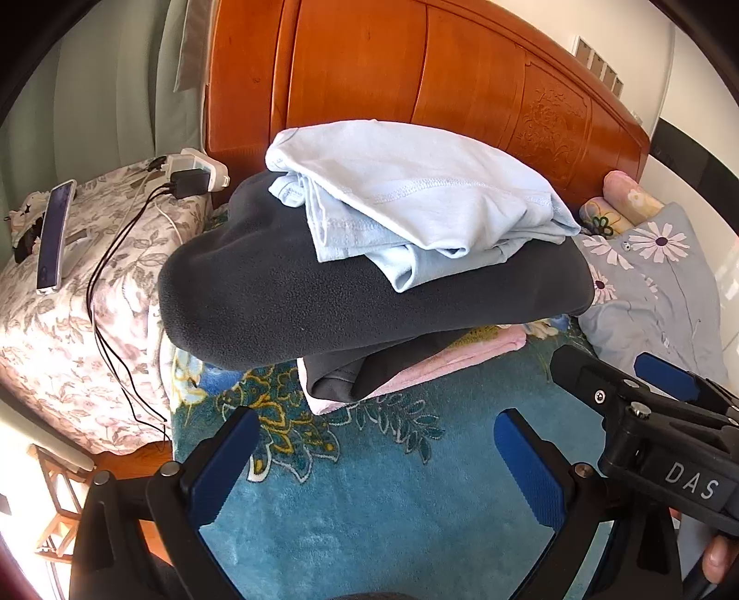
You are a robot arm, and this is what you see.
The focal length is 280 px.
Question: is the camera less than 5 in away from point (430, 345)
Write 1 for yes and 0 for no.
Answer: 0

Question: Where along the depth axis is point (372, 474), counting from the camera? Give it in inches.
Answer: From the viewpoint of this photo, point (372, 474) is 10.1 in away.

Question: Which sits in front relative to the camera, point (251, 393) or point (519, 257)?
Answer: Of point (519, 257) and point (251, 393), the one nearer the lens is point (519, 257).

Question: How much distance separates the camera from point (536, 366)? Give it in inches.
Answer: From the look of it, point (536, 366) is 14.2 in from the camera.

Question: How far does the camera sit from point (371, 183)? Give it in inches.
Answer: In this image, the depth of point (371, 183) is roughly 6.8 in.

